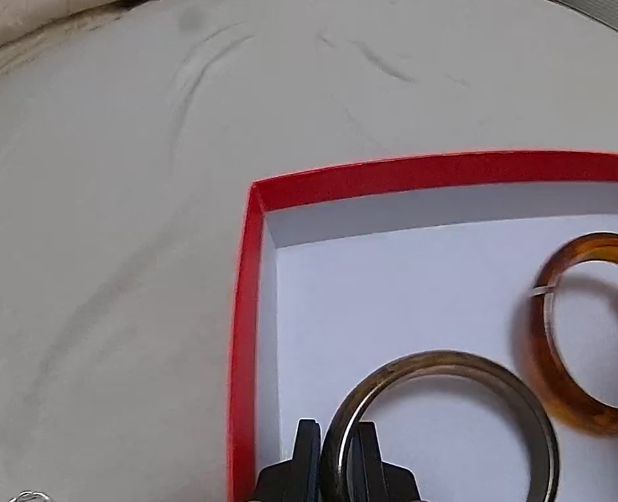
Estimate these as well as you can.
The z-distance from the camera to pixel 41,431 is 13.2 cm.
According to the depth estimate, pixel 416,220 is 16.6 cm from the camera.
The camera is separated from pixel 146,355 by 15.1 cm.
